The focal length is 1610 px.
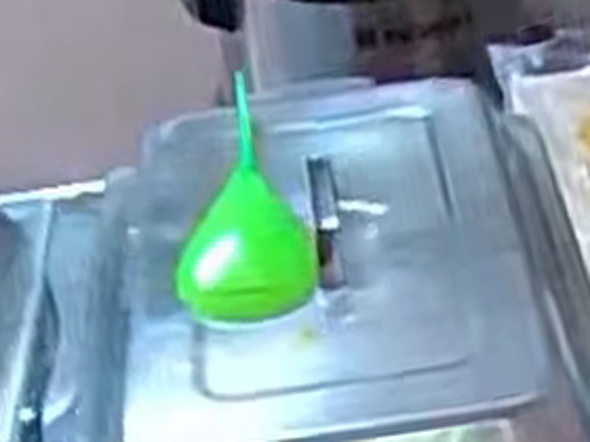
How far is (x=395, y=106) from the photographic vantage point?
89.7 cm

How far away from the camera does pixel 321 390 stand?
2.293 feet

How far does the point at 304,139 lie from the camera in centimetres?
89.4

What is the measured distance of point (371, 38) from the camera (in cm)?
199.9

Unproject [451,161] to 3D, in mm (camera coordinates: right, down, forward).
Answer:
(88, -34, 897)

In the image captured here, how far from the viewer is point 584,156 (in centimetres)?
119.6

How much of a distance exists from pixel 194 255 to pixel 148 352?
100 millimetres

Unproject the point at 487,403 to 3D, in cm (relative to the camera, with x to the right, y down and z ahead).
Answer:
(8.1, 7.7, 67.5)

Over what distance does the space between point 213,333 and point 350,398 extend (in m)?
0.096

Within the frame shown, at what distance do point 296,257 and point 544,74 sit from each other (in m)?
0.590

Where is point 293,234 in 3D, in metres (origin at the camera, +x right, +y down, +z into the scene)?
(0.000, 0.007, 0.805)

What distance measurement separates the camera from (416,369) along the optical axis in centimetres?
70.4

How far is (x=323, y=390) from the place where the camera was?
69.9cm

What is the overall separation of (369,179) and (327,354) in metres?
0.210

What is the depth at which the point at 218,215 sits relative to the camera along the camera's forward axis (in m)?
0.807

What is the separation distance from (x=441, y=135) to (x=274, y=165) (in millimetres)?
94

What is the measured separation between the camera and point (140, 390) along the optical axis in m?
0.726
